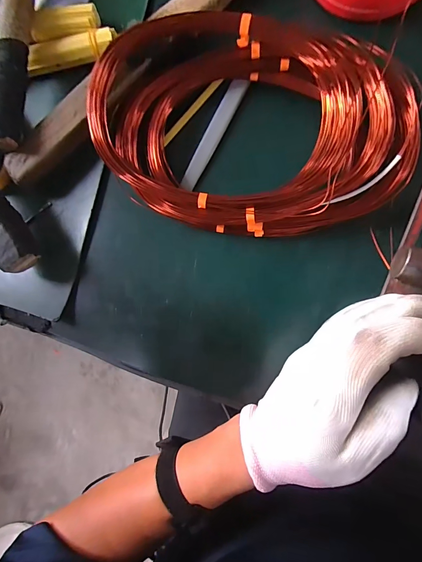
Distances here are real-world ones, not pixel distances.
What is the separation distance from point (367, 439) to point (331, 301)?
12.0 cm

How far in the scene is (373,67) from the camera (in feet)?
0.78

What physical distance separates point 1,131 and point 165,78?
14.3 centimetres

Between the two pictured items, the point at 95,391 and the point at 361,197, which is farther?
the point at 95,391

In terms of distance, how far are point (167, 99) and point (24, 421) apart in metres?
1.38

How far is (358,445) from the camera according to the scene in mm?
173

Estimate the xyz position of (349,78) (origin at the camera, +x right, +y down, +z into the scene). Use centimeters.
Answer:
(10.0, -14.3, 24.1)

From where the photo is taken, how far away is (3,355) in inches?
46.93

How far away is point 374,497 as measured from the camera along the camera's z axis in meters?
0.27

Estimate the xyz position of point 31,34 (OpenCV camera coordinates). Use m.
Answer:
(-0.159, -0.214, 0.292)

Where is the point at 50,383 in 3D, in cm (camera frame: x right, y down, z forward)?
(-64.9, 41.9, 117.5)

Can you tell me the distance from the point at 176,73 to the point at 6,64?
0.454ft

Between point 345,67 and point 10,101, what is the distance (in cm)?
26.5

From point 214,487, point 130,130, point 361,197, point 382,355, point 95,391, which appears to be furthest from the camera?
point 95,391

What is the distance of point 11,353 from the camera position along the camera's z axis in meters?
1.19

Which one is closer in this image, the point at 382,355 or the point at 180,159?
the point at 382,355

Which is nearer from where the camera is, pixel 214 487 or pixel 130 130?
pixel 214 487

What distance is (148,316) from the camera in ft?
0.93

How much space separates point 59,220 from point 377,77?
28.7 centimetres

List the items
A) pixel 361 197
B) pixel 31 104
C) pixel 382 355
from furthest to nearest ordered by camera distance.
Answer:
1. pixel 31 104
2. pixel 361 197
3. pixel 382 355

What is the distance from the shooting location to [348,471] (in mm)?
174

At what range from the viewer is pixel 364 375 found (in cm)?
16.3

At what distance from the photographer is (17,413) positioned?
1.19 meters
